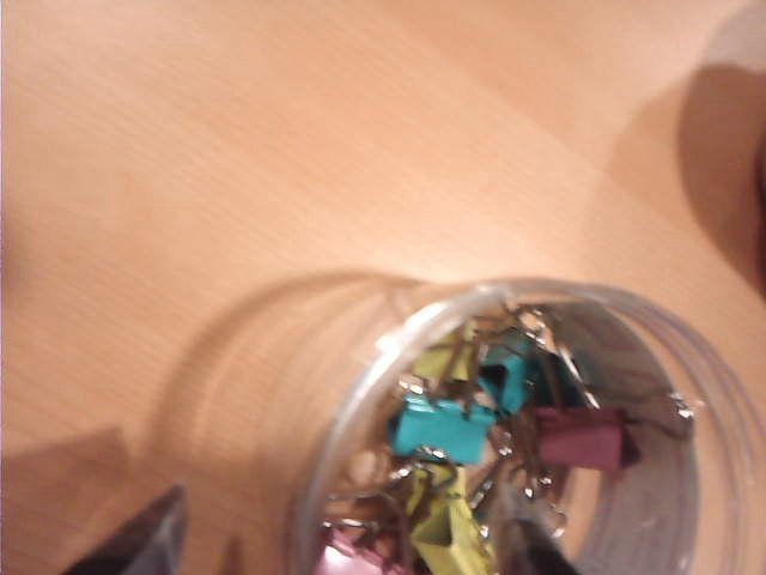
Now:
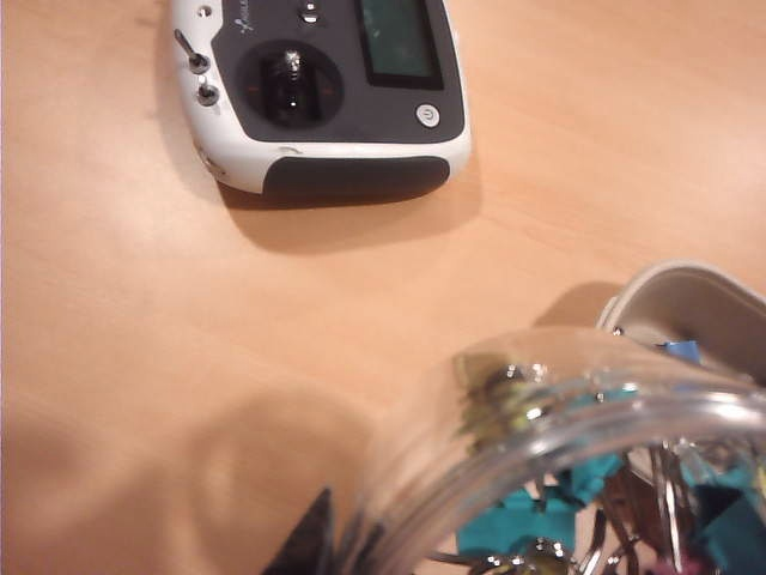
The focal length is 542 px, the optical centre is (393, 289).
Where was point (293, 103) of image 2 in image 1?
out of view
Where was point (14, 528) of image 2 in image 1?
out of view
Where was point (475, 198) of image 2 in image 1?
out of view
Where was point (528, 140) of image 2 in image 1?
out of view
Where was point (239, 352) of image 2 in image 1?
out of view
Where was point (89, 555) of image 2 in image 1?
out of view
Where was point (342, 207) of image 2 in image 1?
out of view
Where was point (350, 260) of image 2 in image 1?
out of view
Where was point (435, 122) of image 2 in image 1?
out of view
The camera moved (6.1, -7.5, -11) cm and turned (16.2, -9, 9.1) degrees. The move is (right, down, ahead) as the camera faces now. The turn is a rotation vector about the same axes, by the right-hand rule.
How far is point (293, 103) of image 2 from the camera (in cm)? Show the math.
Same point in image 1: out of view, so can't triangulate
Estimated depth ≈ 27.0 cm
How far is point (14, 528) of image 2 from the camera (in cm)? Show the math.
Same point in image 1: out of view, so can't triangulate
Estimated depth ≈ 24.2 cm
